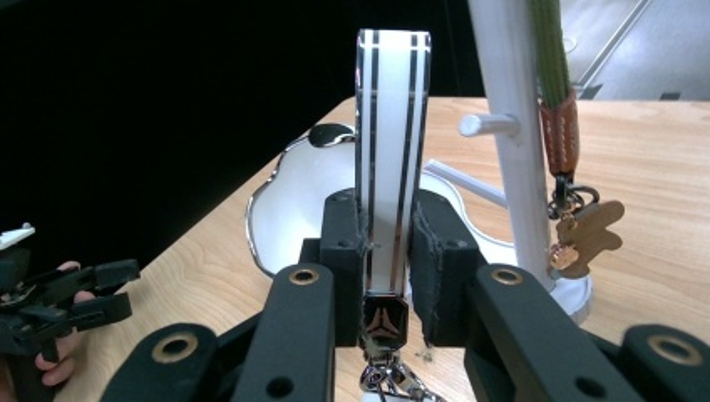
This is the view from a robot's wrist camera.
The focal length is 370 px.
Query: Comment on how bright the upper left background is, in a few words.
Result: Very dark, almost black
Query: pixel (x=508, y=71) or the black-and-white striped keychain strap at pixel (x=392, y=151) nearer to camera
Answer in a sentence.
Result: In the comparison between pixel (x=508, y=71) and the black-and-white striped keychain strap at pixel (x=392, y=151), the closer to the camera is the black-and-white striped keychain strap at pixel (x=392, y=151).
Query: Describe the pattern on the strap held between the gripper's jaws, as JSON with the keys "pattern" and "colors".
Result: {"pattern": "lengthwise stripes", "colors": ["white", "black"]}
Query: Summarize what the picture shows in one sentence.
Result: A black gripper holds a striped keychain strap above a light wood table, with a white peg stand holding a green strap with a brown charm nearby.
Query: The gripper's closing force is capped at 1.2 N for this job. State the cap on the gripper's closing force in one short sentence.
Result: The closing force is capped at 1.2 N.
